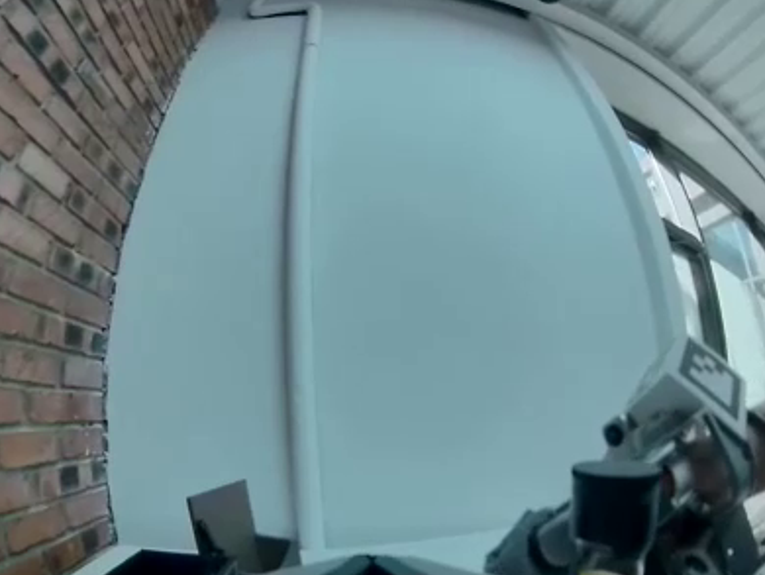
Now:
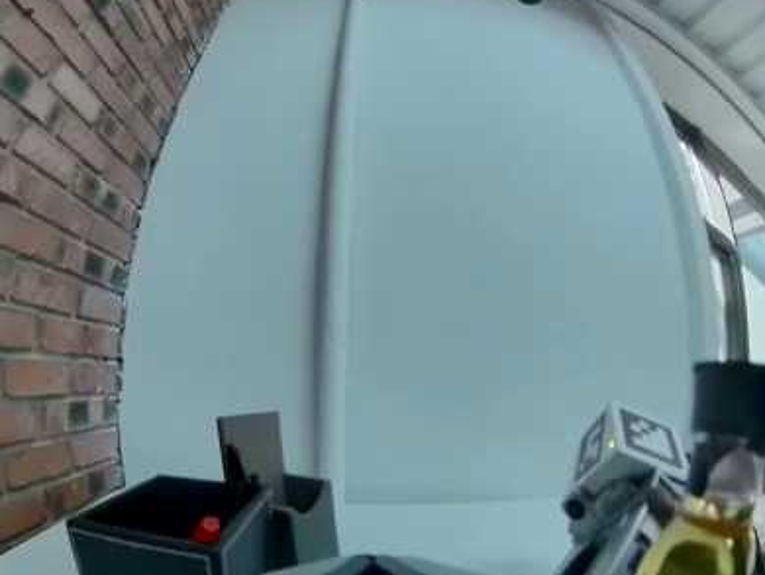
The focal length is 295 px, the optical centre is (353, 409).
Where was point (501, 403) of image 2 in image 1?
[469, 440]
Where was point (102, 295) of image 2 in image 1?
[84, 362]
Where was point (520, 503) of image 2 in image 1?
[498, 532]
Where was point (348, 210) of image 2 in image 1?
[308, 268]
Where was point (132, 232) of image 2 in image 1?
[108, 299]
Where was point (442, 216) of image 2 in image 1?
[399, 264]
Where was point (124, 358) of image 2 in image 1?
[109, 420]
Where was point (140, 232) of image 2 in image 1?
[115, 298]
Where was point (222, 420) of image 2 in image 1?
[192, 499]
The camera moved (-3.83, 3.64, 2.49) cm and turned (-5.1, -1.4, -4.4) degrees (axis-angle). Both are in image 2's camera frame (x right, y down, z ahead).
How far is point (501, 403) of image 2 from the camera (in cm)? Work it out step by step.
Same point in image 1: (469, 440)
Lens distortion: too large to triangulate
Estimated depth ≈ 47.4 cm
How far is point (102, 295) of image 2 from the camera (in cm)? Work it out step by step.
Same point in image 1: (84, 362)
Lens distortion: too large to triangulate
Estimated depth ≈ 39.1 cm
